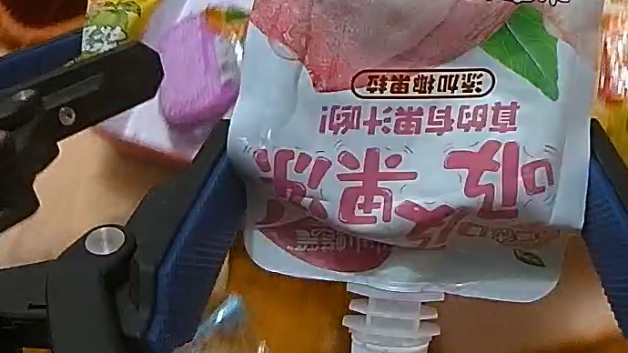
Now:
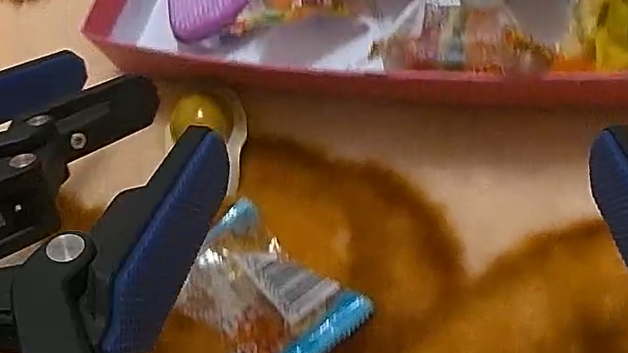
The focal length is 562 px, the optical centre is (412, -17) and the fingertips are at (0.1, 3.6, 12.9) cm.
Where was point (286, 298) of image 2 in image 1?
out of view
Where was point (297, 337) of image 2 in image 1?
out of view
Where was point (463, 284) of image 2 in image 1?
out of view
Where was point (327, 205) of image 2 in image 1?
[314, 310]
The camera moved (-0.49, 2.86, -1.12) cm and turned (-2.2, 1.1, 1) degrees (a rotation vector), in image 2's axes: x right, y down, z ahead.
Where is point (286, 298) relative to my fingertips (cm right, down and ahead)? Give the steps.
Match in image 1: out of view, so can't triangulate
Depth ≈ 14.4 cm
Right of the camera ≈ -3.7 cm
Down from the camera ≈ 9.3 cm
From the fingertips = (right, down, depth) − fingertips = (-3.7, 9.3, 14.4) − (0.1, 3.6, 12.9) = (-3.8, 5.7, 1.5) cm
Between the fingers? no
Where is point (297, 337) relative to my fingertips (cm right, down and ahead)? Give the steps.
Match in image 1: out of view, so can't triangulate
Depth ≈ 13.9 cm
Right of the camera ≈ -3.4 cm
Down from the camera ≈ 10.4 cm
From the fingertips = (right, down, depth) − fingertips = (-3.4, 10.4, 13.9) − (0.1, 3.6, 12.9) = (-3.5, 6.8, 1.0) cm
Between the fingers? no
